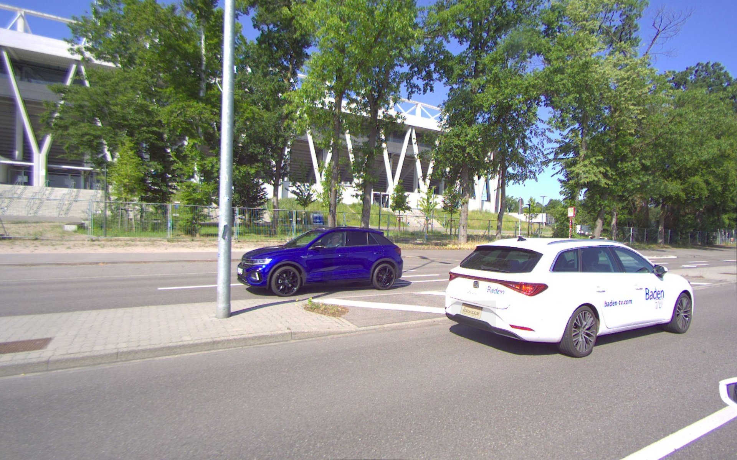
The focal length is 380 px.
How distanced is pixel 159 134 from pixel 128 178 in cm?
660

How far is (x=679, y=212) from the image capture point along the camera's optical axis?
53.9 meters

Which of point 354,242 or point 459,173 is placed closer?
point 354,242

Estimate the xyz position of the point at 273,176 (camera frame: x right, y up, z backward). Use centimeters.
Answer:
(-751, 415, -2903)

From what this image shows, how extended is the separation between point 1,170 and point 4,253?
52991 mm

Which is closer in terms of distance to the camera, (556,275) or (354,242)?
(556,275)

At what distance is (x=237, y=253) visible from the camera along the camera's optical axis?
53.0 feet

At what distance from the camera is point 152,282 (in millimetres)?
9632

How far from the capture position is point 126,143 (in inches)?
1018

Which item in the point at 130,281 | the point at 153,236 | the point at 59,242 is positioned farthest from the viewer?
the point at 153,236

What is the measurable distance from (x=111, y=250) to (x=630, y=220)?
233 ft

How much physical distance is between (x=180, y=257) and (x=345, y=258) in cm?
850

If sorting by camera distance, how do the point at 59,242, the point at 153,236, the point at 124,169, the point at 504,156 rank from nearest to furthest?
the point at 59,242, the point at 153,236, the point at 124,169, the point at 504,156

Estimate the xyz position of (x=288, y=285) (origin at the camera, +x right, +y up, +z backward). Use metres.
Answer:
(-2.11, -1.28, -9.56)

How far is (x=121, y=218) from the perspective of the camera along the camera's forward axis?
93.2 ft

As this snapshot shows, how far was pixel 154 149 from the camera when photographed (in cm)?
3219

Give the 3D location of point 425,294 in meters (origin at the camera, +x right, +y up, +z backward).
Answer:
(0.61, -0.68, -4.30)

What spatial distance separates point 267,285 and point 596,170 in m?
33.2

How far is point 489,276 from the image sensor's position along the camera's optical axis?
4.16m

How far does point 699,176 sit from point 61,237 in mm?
52476

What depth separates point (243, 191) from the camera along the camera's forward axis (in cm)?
3500

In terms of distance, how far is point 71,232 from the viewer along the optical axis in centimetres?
2111
